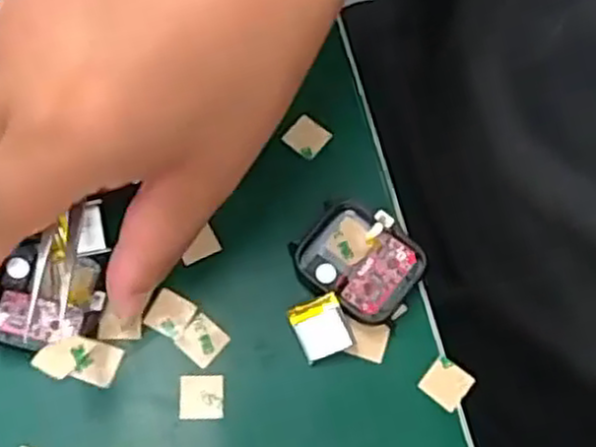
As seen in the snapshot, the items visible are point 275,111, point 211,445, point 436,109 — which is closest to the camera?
point 275,111

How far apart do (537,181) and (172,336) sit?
149 mm

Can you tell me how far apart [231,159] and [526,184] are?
12.3 cm

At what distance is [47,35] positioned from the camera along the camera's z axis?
0.198 metres

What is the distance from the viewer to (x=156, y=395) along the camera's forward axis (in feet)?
0.873

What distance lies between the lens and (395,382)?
0.900ft

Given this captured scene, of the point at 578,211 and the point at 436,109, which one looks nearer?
the point at 578,211

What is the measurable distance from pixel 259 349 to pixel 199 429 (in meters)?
0.036

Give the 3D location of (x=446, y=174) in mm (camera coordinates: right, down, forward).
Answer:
(64, -21, 321)

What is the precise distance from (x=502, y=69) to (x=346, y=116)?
6.4 cm

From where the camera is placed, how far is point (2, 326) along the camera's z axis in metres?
0.259

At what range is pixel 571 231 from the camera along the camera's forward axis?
27.7 centimetres

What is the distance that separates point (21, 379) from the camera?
26.5 cm

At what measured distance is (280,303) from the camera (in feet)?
0.926

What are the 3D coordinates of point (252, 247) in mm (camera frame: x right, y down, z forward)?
(-18, 9, 289)

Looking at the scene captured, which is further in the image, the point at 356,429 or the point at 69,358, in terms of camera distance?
the point at 356,429

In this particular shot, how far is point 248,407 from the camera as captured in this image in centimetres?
26.7

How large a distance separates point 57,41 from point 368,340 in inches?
5.99

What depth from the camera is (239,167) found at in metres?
0.237

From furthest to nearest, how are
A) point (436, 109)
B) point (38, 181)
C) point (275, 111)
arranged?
point (436, 109) → point (275, 111) → point (38, 181)

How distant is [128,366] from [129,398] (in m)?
0.011

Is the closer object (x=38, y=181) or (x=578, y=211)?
(x=38, y=181)

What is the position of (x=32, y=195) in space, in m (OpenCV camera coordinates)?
(-0.075, -0.008, 0.208)
